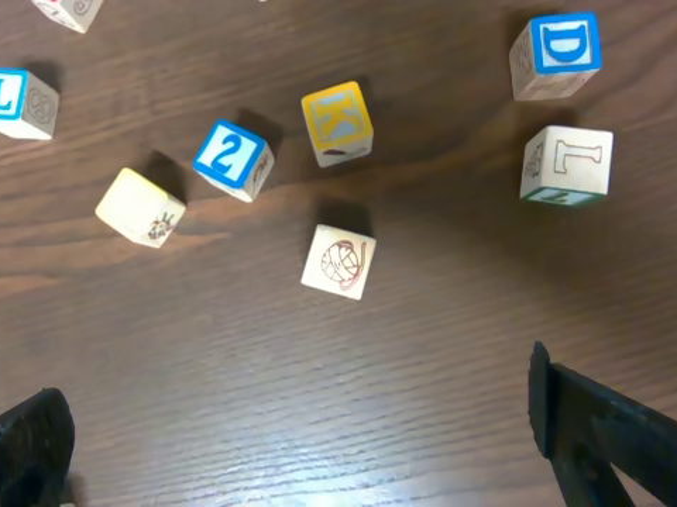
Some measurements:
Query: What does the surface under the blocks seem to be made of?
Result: Dark wood
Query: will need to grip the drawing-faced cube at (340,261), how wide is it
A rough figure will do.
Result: My estimate is 3 centimetres.
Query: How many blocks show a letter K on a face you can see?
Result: You can see one block with a K on it.
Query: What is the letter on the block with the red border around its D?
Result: The border around the D is blue, not red.
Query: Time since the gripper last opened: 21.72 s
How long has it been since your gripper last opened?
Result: It has been 21.72 s since your gripper last opened.
